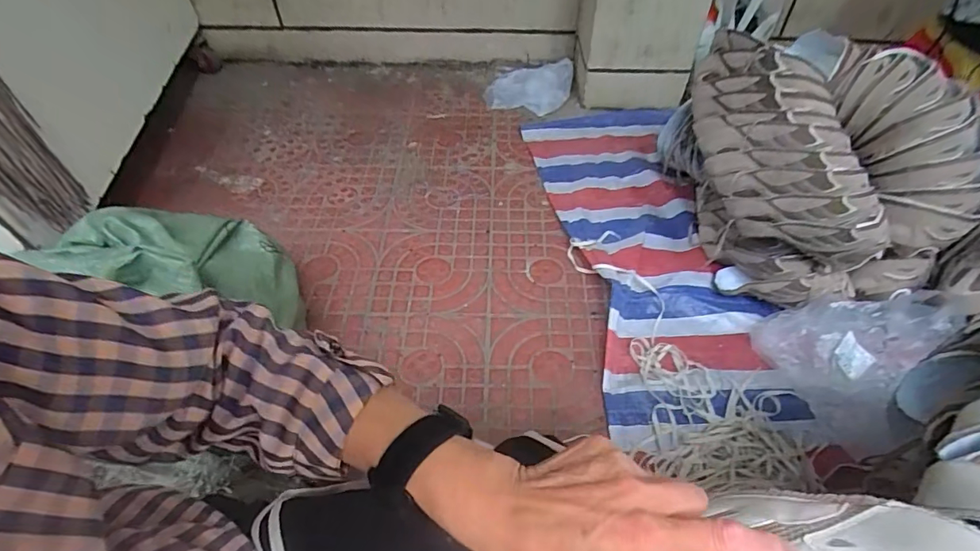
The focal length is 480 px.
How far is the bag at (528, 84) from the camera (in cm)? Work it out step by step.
Edges: (484, 98), (572, 80)
Actual span ≈ 27.3 cm
Apparent span = √((572 - 484)² + (98 - 80)²) = 90 px
Distance = focal length × actual span / apparent span = 480 × 27.3 / 90 = 145.6 cm
